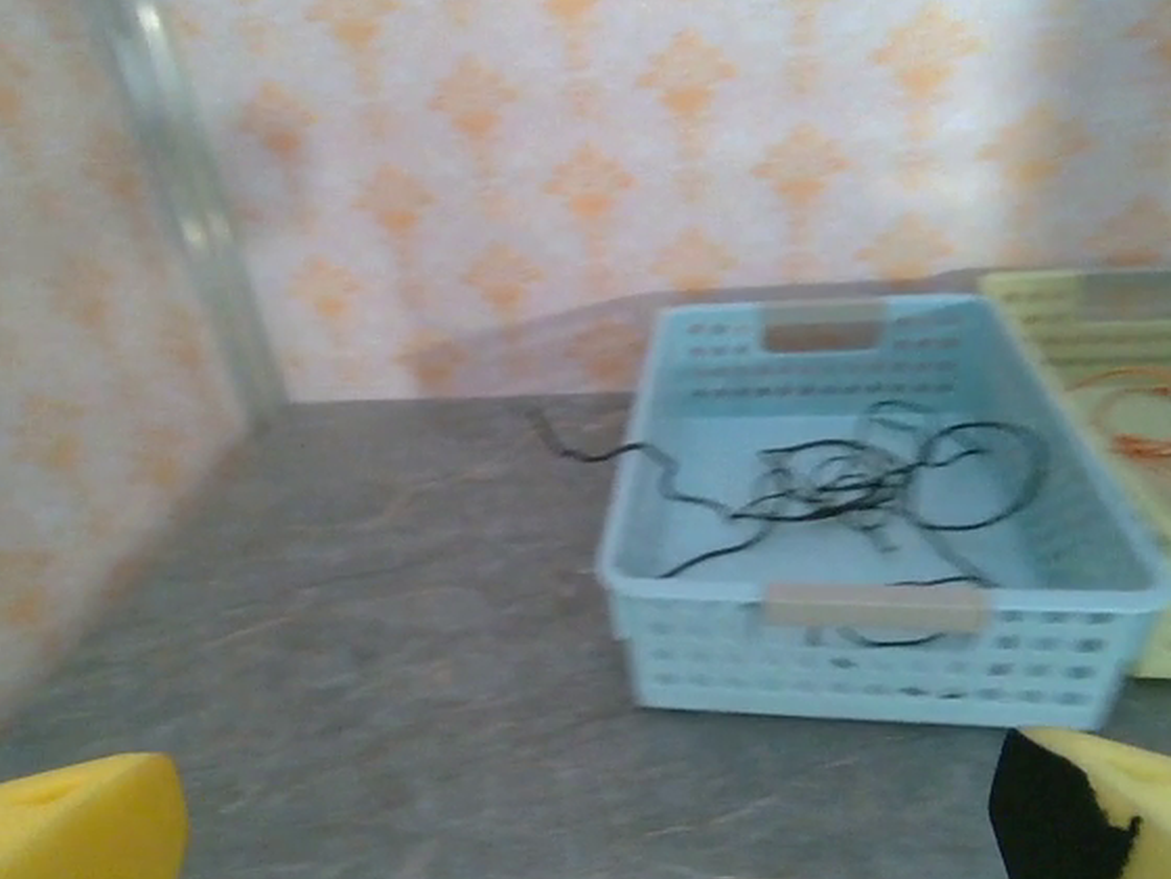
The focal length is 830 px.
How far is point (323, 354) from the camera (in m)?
0.673
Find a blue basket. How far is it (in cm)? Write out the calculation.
Pixel: (879, 656)
Edge pixels: (612, 493), (1143, 519)
Size in the image = √((1143 − 612)² + (519 − 493)²) = 532 px
Actual size ≈ 21.4 cm
Depth = focal length × actual size / size in the image = 830 × 21.4 / 532 = 33.4 cm
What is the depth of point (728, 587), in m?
0.315
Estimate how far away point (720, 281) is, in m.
0.588
